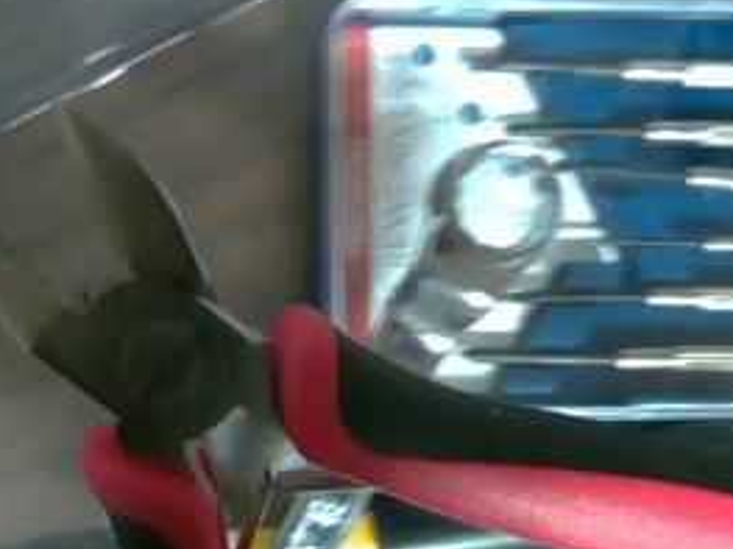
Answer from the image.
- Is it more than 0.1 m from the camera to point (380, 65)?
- yes
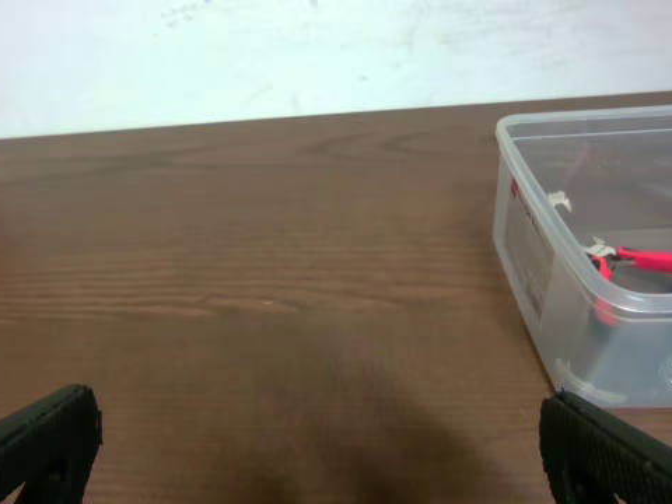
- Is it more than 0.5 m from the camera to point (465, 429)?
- no
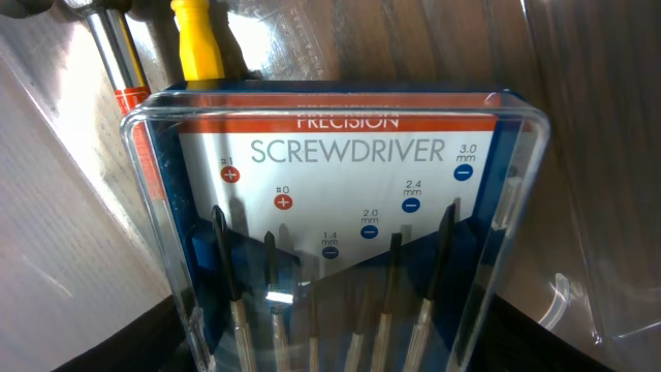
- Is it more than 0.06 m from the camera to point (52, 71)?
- yes
